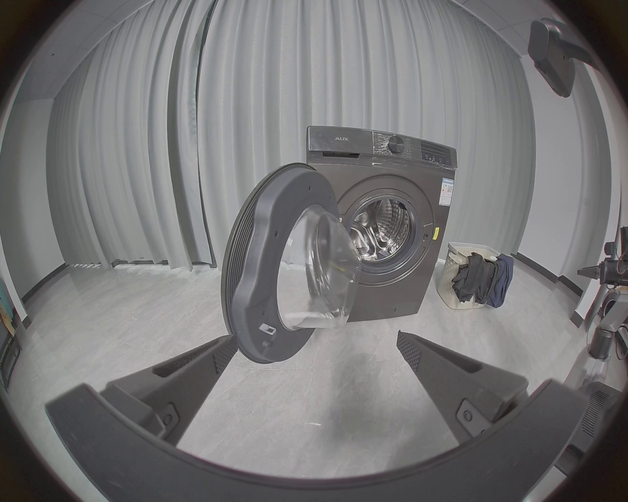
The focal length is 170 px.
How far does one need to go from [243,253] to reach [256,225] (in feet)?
0.141

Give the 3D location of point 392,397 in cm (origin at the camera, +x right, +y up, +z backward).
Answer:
(28.3, -52.5, -45.4)

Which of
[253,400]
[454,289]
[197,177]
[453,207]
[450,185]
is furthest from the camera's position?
[453,207]

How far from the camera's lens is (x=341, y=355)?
2.113 feet

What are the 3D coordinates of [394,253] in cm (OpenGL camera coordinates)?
(35.6, -1.4, -70.6)

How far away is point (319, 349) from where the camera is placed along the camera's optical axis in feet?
2.204

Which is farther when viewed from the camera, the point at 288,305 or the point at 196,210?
the point at 196,210

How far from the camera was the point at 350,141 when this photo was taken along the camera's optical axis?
0.476 metres

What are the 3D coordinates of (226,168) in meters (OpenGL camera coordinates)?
(-0.557, 0.532, -0.959)

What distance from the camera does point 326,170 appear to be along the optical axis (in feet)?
1.701

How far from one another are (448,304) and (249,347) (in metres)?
1.122

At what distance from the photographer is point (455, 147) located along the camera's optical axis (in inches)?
36.88

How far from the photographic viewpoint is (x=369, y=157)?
498mm

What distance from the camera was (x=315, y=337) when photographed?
2.404 ft

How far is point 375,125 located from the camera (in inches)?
36.38

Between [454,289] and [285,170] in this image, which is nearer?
[285,170]

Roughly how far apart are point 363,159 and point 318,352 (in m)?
0.760

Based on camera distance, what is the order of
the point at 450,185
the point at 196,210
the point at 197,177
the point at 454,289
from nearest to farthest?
the point at 450,185 → the point at 454,289 → the point at 197,177 → the point at 196,210

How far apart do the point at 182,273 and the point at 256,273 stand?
1.429 meters

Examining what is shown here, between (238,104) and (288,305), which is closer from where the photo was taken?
(288,305)

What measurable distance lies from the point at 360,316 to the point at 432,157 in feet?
2.448

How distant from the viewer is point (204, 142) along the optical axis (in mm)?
848

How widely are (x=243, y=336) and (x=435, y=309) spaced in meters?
1.054
